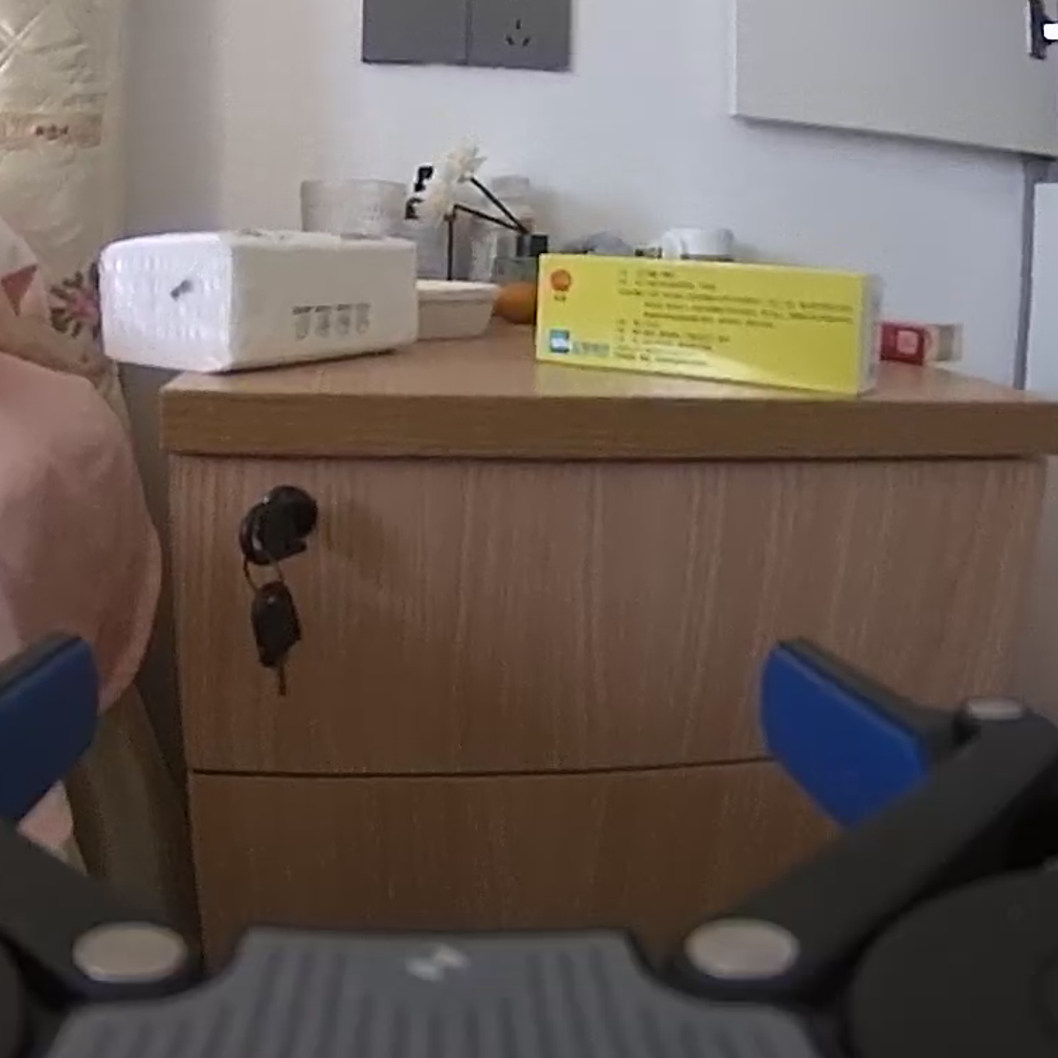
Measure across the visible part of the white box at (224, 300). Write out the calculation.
Physical size ≈ 15.9 cm
Opposite edges: (100, 304), (416, 295)
Size in the image = √((416 − 100)² + (304 − 295)²) = 316 px
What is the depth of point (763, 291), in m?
0.442
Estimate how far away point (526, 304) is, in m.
0.733
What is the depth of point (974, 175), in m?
0.891
